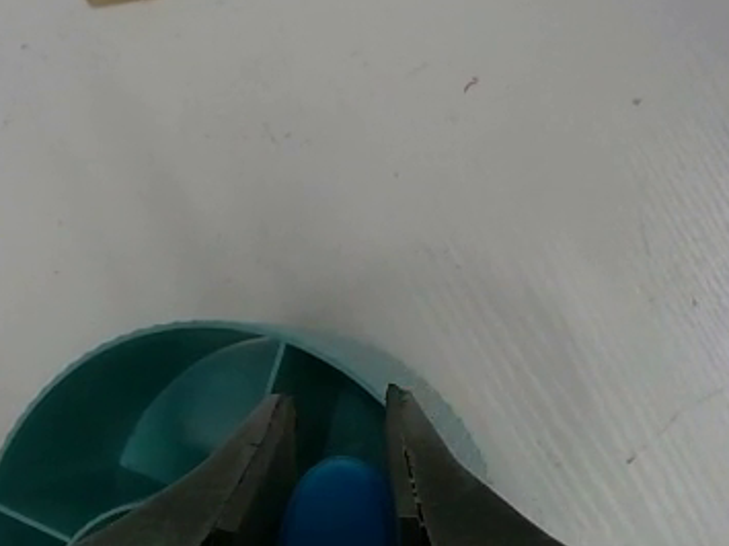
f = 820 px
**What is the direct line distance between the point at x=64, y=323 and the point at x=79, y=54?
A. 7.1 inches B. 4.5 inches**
B

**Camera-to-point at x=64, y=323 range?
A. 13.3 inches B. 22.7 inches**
A

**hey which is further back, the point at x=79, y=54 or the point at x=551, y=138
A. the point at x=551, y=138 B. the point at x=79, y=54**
B

